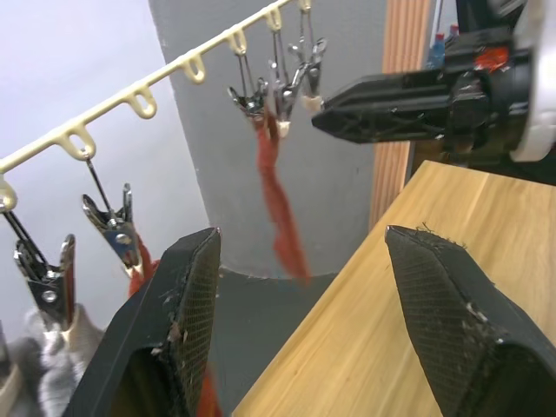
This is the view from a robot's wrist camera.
Of the two, point <527, 49> and point <367, 361>, the farther is point <367, 361>.
Taking point <171, 252> as the reference, point <380, 288> is farther away by 10.4 inches.
Looking at point <287, 404> and point <208, 346>, what sits nearer the lens is point <208, 346>.
The camera is separated from point <347, 269> by 14.4 inches.
The straight-line distance between point <171, 252> and point <287, 404> is 9.3 inches.
